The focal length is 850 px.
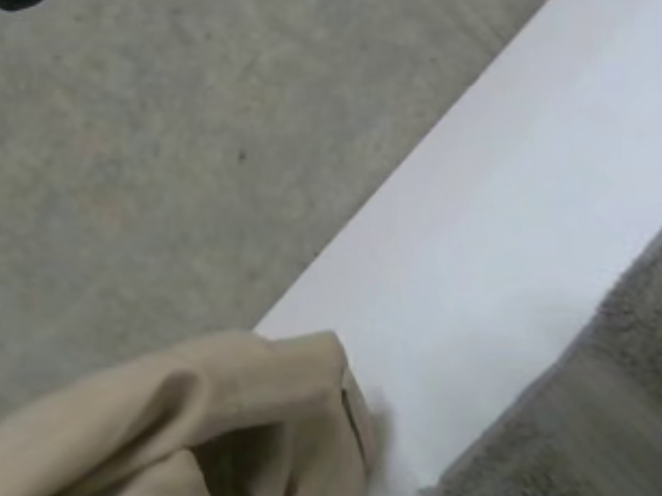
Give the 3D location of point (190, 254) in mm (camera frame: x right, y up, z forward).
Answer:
(-112, -4, 675)

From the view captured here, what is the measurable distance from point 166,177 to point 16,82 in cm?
13.0

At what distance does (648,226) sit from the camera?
34.8cm

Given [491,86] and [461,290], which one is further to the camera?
[491,86]

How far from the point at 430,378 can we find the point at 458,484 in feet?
0.27

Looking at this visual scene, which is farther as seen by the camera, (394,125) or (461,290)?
(394,125)

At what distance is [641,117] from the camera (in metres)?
0.41

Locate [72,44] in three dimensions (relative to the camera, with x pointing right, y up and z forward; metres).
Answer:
(-0.193, 0.152, 0.621)

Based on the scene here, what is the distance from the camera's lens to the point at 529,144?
501mm

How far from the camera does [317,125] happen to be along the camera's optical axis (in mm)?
671

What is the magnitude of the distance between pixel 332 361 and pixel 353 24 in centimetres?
37.8

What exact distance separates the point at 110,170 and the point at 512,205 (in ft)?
1.08

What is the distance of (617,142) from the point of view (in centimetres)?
41.6

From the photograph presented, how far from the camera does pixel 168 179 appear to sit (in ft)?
2.16

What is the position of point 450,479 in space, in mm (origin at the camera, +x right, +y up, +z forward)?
(47, -91, 337)

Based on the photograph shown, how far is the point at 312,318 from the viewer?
594mm

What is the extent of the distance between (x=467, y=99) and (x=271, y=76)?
156 millimetres

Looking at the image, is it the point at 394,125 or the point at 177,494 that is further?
the point at 394,125

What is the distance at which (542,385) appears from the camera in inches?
13.03

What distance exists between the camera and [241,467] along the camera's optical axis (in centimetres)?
31.7

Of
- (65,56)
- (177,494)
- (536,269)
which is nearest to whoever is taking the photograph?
(177,494)

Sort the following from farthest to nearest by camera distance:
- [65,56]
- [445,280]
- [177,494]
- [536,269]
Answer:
[65,56] > [445,280] > [536,269] > [177,494]

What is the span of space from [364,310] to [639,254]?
219 millimetres
